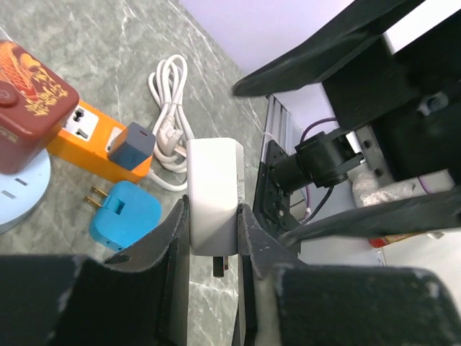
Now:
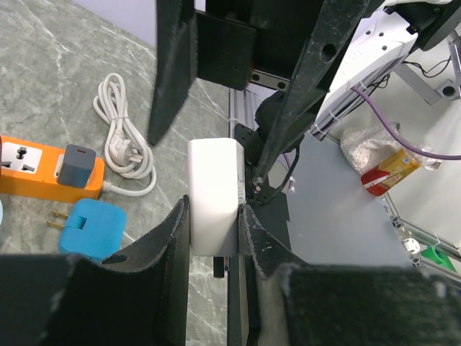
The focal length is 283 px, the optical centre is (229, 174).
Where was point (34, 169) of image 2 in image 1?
[87, 137]
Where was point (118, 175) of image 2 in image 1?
[158, 163]
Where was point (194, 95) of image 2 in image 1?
[239, 99]
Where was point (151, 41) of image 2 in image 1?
[211, 30]
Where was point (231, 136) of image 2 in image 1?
[263, 151]
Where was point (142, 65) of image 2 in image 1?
[197, 53]
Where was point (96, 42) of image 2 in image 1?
[161, 15]
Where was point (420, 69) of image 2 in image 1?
hidden
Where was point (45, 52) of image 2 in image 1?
[113, 11]
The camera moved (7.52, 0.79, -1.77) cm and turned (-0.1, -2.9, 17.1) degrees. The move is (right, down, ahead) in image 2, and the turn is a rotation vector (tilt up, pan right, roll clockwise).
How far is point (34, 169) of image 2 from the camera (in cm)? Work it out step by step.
In image 1: (87, 137)
Lens distortion: small
With the camera's turn undone = (87, 137) rotated by (0.1, 2.9, -17.1) degrees = (100, 178)
Parallax in x = 100 − 34 = 66 px
Pixels from centre = 100 − 229 = -129 px
Depth = (focal length × move right − pixels from centre × move ahead) ÷ parallax = (283 × 7.52 − (-129) × (-1.77)) ÷ 66 = (2128.16 − 228.33) ÷ 66 = 1899.83 ÷ 66 = 28.8 cm
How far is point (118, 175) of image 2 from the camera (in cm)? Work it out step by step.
In image 1: (158, 163)
Lens distortion: small
With the camera's turn undone = (158, 163) rotated by (0.1, 2.9, -17.1) degrees = (173, 182)
Parallax in x = 173 − 118 = 55 px
Pixels from centre = 173 − 229 = -56 px
Depth = (focal length × move right − pixels from centre × move ahead) ÷ parallax = (283 × 7.52 − (-56) × (-1.77)) ÷ 55 = (2128.16 − 99.12) ÷ 55 = 2029.04 ÷ 55 = 36.9 cm
